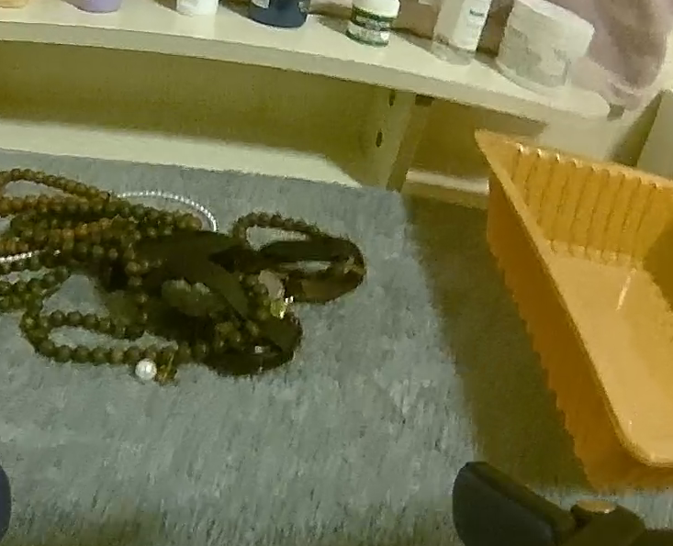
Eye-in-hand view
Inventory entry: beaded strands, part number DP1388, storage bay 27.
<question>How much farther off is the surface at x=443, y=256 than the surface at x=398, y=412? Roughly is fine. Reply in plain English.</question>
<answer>The depth offset of the surface at x=443, y=256 relative to the surface at x=398, y=412 is 12 cm.</answer>
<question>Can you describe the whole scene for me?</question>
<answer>A tangled pile of dark brown beaded strands, mixed with some dark material and pale beads, lies on a grey fuzzy surface. An orange tray with ridged sides sits to the right. Behind them is a cream shelf holding several small bottles and jars.</answer>
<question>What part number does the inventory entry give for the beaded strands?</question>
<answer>Part number DP1388</answer>
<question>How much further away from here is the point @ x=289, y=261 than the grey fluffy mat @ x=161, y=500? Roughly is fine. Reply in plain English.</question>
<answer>How much farther the point @ x=289, y=261 is than the grey fluffy mat @ x=161, y=500 from the camera: 10 cm.</answer>
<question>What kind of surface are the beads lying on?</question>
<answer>They are lying on a grey, fuzzy, fabric-like surface.</answer>
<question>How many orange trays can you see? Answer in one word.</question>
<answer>One</answer>
